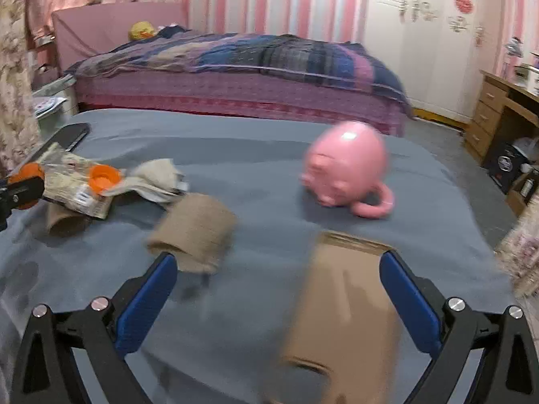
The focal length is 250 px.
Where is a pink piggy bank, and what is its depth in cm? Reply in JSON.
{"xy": [346, 161], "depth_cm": 22.4}
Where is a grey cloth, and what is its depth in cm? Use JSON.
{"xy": [210, 350], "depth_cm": 12.7}
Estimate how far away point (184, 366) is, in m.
0.11
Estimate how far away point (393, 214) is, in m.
0.25
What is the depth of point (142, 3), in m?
1.85
